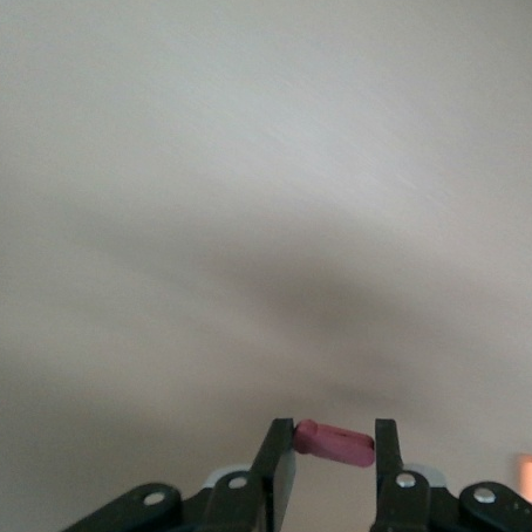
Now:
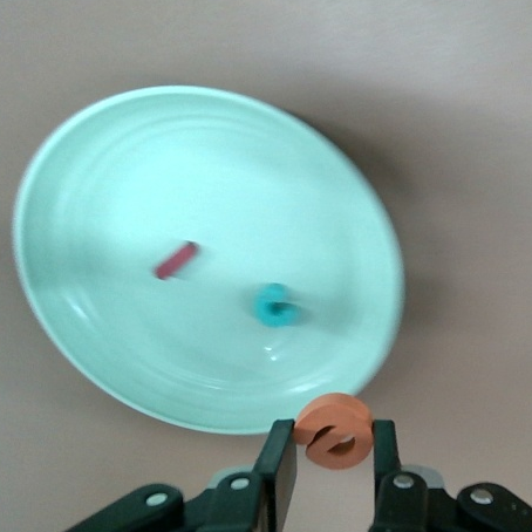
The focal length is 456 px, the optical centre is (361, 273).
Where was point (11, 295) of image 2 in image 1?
out of view
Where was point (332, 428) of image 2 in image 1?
moved
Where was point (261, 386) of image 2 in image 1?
out of view
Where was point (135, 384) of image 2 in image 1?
out of view
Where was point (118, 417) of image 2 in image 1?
out of view
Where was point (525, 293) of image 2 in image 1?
[75, 320]
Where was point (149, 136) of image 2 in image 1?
out of view
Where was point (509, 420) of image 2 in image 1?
[56, 487]
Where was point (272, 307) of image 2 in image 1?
out of view
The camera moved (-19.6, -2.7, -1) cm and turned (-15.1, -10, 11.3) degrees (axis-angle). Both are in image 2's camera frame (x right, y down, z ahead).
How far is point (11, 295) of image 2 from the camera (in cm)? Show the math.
In image 1: out of view, so can't triangulate
Estimated depth ≈ 26.9 cm
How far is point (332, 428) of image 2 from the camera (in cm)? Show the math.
In image 1: it moved, so can't triangulate
Estimated depth ≈ 14.8 cm
